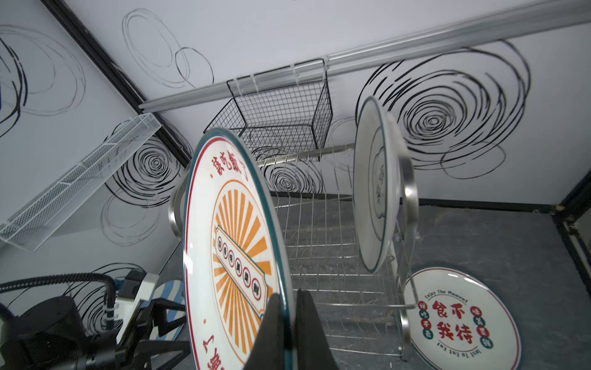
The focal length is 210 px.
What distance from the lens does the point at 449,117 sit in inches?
18.17

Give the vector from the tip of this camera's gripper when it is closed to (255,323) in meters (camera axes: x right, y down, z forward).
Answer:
(-0.022, 0.038, 0.046)

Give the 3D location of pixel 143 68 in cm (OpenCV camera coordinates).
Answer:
(-45.5, -33.8, 64.5)

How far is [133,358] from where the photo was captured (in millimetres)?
295

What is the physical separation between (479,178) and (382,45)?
0.42m

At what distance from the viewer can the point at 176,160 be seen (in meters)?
0.88

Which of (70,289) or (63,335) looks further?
(70,289)

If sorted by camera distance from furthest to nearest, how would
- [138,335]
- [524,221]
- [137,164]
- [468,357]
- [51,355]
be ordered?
[137,164]
[524,221]
[468,357]
[138,335]
[51,355]

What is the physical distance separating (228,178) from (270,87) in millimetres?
404

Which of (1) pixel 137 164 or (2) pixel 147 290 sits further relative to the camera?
(1) pixel 137 164

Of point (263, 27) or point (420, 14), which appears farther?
point (263, 27)

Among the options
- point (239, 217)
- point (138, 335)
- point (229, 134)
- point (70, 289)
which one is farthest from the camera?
point (70, 289)

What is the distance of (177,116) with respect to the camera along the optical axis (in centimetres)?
75.3

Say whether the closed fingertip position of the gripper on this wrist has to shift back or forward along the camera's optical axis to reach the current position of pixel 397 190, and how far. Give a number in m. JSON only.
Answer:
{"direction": "forward", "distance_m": 0.081}

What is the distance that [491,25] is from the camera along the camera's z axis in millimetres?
323

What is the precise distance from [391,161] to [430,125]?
1.365ft

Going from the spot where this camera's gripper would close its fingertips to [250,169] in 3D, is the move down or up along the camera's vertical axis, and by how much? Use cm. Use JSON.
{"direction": "up", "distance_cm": 5.7}

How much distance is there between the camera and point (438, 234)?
0.54 m

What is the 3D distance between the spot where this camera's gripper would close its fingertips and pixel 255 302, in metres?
0.06

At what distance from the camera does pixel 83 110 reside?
0.61 meters

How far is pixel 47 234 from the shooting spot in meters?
0.49

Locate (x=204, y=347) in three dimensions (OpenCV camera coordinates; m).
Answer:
(-0.077, 0.139, 0.187)

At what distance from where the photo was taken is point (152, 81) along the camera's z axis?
67.3 centimetres

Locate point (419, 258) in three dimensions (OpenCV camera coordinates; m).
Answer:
(0.331, 0.176, 0.522)

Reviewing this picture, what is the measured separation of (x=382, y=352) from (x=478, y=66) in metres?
0.56

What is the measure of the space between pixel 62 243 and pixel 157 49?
580 mm

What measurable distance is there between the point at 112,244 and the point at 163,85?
523mm
